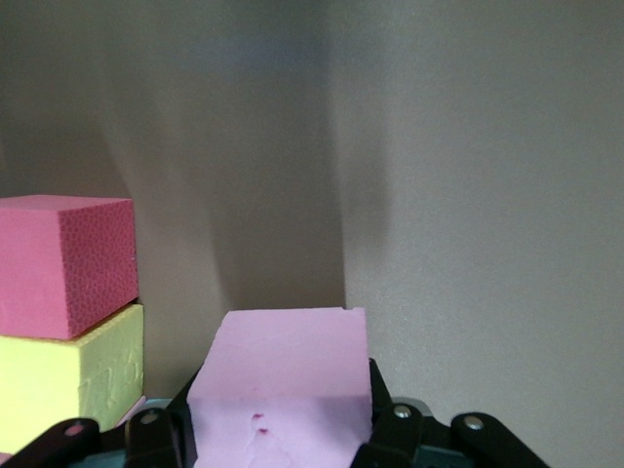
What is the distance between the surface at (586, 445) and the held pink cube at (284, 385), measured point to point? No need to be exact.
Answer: 219 mm.
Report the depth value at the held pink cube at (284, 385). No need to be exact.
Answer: 120 mm.
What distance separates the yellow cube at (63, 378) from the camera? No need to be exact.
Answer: 175 mm.
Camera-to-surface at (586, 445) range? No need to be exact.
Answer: 226 mm.
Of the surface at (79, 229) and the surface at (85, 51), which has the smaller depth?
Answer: The surface at (79, 229).
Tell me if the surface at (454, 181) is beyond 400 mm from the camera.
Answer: No.
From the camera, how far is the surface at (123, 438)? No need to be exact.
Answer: 109 mm.
